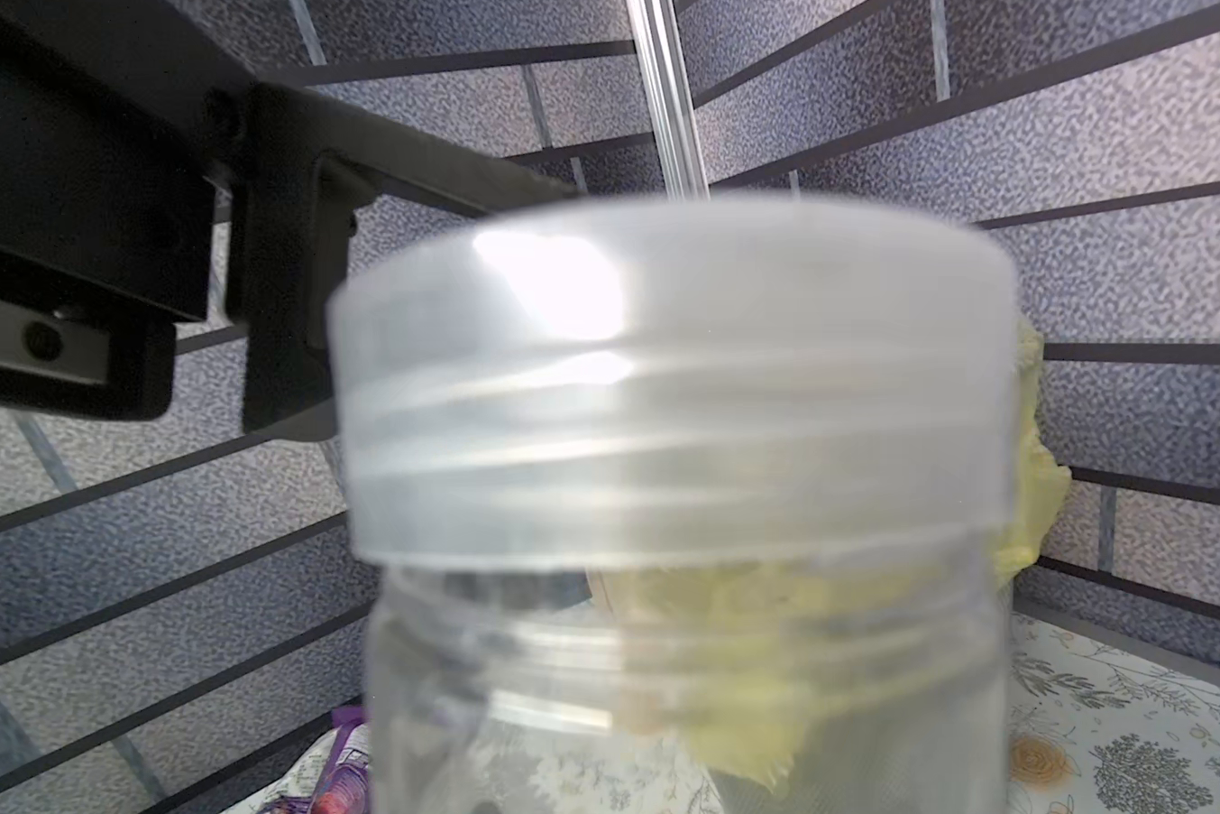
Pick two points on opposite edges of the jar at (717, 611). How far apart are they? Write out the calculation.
Real span: about 6.4 cm
Edge pixels: (375, 611), (1005, 611)
Span in the image = 1005 - 375 = 630 px
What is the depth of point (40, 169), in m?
0.094
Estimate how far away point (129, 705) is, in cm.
52.7
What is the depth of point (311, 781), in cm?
51.0
